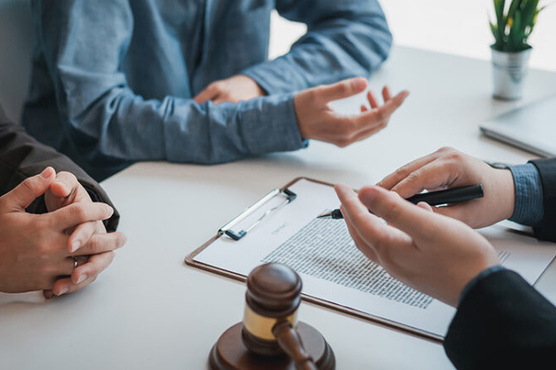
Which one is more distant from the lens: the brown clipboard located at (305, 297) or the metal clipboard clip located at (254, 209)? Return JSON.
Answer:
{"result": "metal clipboard clip"}
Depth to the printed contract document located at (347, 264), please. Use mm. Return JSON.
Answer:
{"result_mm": 821}
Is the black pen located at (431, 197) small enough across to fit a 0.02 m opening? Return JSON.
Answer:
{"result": true}
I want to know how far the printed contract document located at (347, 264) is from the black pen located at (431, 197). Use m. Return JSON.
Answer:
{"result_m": 0.093}
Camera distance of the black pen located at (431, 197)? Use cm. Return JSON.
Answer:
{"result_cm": 84.5}
